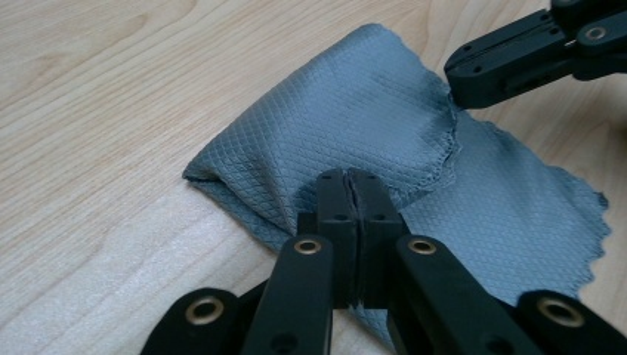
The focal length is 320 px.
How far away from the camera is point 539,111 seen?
0.183 meters

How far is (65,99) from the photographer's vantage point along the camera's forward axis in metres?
0.142

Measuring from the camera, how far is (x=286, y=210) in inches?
3.77

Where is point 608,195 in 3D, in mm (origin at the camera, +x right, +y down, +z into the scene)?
(148, 9, 161)

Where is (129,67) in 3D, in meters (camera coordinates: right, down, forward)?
(-0.090, -0.054, 0.155)

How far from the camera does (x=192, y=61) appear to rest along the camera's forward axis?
16.3 cm

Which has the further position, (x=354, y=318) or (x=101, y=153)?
(x=101, y=153)

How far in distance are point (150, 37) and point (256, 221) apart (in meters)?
0.122

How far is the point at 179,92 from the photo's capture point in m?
0.152

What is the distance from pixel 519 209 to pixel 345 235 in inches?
4.18

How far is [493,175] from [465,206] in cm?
3.3

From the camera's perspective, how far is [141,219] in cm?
12.1

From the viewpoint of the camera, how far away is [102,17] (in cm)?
16.9

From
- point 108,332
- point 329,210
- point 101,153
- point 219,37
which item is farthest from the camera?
point 219,37

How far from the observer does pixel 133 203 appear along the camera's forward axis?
124 millimetres

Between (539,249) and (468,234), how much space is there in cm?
3.1

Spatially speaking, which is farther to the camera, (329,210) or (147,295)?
(147,295)

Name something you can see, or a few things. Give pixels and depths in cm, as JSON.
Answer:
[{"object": "cloth", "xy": [355, 111], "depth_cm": 12.0}]
